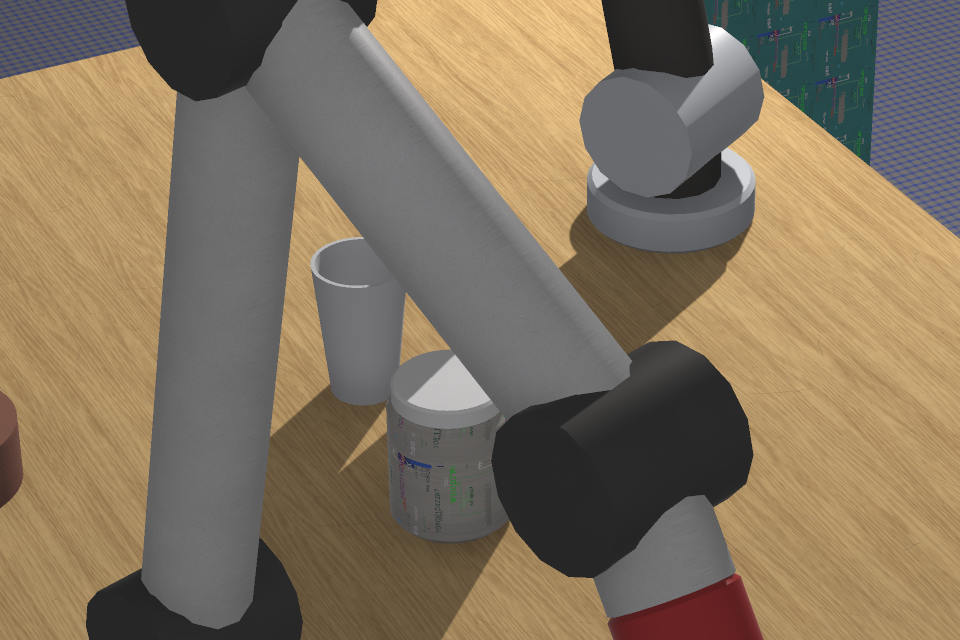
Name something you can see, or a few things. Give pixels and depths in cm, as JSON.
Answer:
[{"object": "jar", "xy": [442, 451], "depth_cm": 216.7}]

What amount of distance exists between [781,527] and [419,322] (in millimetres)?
365

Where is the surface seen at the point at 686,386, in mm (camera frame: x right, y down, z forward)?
(99, 32, 1570)

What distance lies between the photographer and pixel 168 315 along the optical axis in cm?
174.0

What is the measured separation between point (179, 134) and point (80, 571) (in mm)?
601

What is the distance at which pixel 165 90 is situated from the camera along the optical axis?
2.768 meters

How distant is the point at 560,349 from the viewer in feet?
5.128

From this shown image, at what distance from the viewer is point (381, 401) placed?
2360mm

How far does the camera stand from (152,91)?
9.079 feet

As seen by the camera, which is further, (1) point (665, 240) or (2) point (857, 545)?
(1) point (665, 240)

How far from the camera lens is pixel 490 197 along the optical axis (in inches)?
62.47

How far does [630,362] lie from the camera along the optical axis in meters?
1.582

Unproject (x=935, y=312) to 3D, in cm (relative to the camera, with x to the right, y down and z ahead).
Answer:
(34.0, -0.6, 245.1)

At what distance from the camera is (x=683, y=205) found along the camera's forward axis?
2.522 m

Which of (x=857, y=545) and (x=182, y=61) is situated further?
(x=857, y=545)

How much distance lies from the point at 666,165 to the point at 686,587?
968 millimetres

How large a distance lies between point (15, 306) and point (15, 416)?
0.229 m

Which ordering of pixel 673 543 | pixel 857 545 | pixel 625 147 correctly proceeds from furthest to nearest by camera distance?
pixel 625 147 → pixel 857 545 → pixel 673 543
